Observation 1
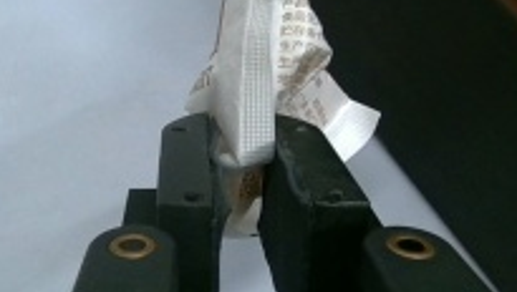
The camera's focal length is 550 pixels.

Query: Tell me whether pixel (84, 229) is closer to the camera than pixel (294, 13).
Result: No
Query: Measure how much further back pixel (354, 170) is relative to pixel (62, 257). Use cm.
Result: About 2.8 centimetres
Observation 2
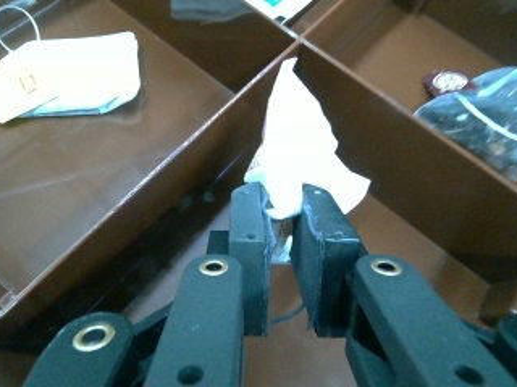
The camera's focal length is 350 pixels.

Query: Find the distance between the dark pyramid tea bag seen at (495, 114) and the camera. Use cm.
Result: About 16.0 centimetres
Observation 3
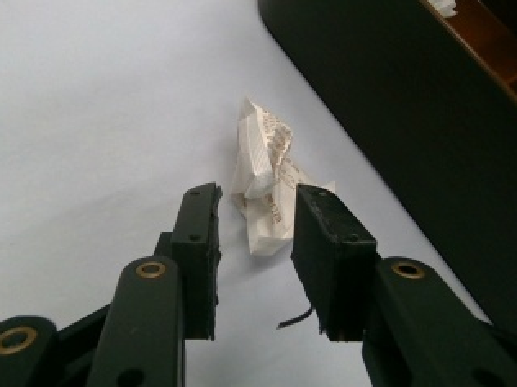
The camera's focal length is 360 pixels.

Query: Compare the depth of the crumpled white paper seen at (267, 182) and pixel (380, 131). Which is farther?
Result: Pixel (380, 131)
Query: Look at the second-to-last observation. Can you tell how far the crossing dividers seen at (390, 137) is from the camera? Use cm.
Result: About 12.8 centimetres
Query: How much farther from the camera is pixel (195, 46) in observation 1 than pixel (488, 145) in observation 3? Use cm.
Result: 5.0 centimetres
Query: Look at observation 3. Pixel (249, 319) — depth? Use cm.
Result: About 12.7 centimetres
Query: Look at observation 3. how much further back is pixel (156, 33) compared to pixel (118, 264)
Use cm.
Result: About 3.7 centimetres
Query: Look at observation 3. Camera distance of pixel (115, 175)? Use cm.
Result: About 13.4 centimetres
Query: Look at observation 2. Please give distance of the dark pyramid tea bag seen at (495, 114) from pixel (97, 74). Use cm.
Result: About 17.7 centimetres
